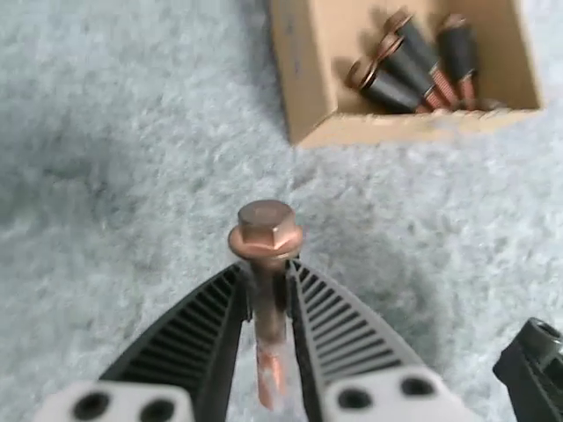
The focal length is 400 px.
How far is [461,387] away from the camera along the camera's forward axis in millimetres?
236

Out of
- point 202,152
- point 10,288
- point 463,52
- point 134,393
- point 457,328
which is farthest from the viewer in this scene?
point 463,52

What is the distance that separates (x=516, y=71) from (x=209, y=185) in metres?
0.215

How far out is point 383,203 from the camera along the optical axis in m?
0.246

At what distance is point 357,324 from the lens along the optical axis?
0.098 meters

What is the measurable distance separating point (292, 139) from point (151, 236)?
0.098 metres

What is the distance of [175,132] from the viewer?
0.216m

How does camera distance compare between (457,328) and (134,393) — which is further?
(457,328)

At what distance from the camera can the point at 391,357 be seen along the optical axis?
8.7 cm

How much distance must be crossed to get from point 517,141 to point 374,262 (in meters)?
0.153

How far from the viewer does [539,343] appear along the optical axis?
0.622ft

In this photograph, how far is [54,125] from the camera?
19.9 cm

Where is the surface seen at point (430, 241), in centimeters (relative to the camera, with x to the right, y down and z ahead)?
(9.3, 1.9, 25.0)

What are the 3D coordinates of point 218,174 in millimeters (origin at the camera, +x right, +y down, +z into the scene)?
(-35, -20, 219)

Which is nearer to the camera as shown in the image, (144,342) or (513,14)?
(144,342)

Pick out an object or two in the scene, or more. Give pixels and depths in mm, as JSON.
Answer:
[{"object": "copper bolt", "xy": [266, 265], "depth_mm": 117}, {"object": "cardboard box", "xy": [300, 80], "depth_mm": 223}]

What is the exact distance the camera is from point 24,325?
0.178m

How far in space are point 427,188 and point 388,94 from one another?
0.065m
